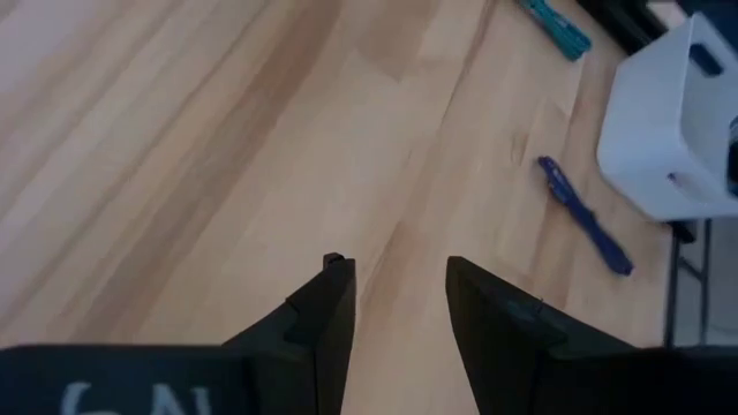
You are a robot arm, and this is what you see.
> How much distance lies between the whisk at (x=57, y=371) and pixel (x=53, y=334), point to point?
not in the image
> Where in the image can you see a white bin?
(x=675, y=115)
